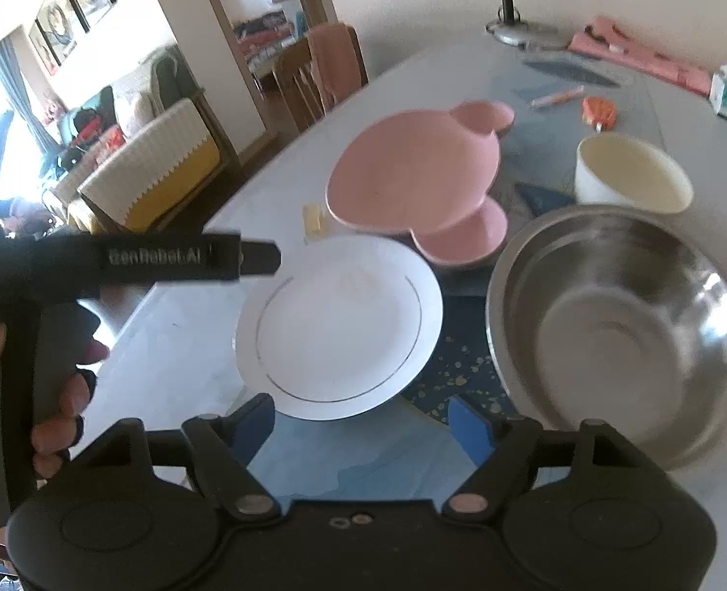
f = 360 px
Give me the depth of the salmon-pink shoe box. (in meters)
No salmon-pink shoe box visible.

